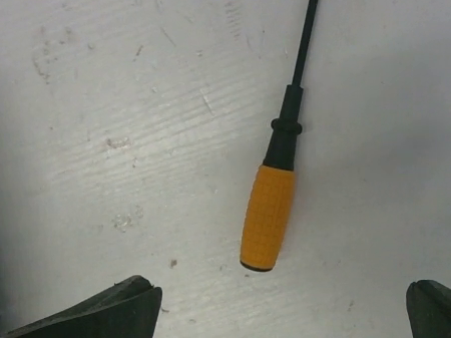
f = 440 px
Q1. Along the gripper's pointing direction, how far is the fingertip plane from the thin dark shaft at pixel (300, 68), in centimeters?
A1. 12.2 centimeters

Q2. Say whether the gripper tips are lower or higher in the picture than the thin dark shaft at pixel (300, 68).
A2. lower

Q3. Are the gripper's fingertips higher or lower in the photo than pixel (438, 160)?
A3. lower

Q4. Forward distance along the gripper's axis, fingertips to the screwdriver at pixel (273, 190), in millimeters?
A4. 75 millimeters

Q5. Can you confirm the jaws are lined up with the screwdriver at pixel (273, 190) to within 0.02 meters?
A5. no

